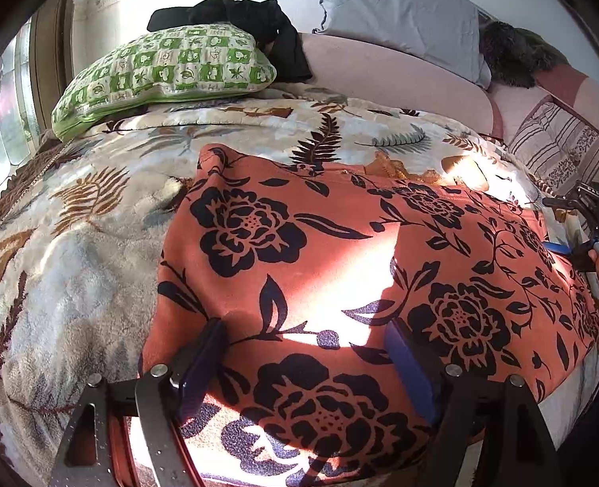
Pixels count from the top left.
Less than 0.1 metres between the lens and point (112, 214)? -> no
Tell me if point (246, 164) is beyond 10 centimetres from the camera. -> yes
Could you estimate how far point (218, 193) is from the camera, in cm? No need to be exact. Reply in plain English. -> From where the picture was taken, point (218, 193) is about 17 centimetres away.
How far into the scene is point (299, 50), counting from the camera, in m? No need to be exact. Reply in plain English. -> The distance between the lens and point (299, 50) is 0.46 metres.
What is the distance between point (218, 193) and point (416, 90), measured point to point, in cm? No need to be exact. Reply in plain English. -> Point (218, 193) and point (416, 90) are 63 centimetres apart.
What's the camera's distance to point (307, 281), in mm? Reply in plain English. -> Point (307, 281) sits 130 millimetres from the camera.
